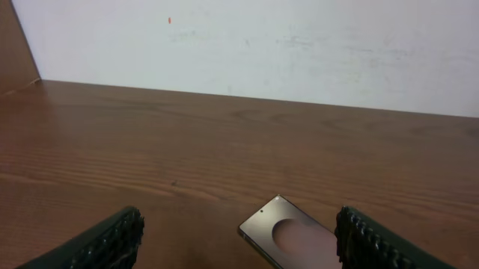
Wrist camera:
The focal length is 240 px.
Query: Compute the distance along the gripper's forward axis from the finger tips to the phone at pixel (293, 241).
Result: ~4.6 inches.
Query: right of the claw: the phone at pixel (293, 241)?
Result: Yep.
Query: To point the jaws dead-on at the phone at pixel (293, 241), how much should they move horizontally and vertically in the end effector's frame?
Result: Right 2.3 inches, down 5.9 inches.
